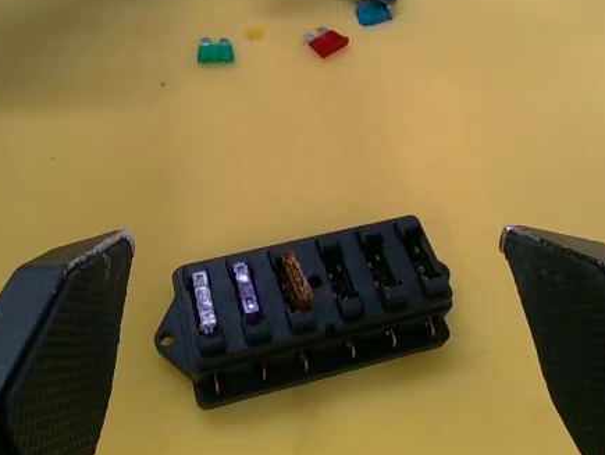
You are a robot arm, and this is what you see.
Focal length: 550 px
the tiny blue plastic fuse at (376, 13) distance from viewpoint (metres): 0.30
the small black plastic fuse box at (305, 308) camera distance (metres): 0.17
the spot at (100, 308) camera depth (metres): 0.09
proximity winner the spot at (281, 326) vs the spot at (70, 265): spot at (70, 265)
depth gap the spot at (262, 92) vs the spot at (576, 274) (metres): 0.18
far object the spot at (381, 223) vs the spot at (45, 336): spot at (381, 223)
